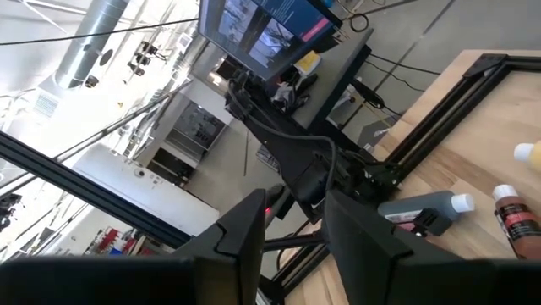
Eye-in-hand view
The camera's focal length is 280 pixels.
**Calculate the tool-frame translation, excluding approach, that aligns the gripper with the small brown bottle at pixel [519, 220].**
12.3 in right, 5.9 in down

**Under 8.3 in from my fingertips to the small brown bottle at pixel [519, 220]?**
No

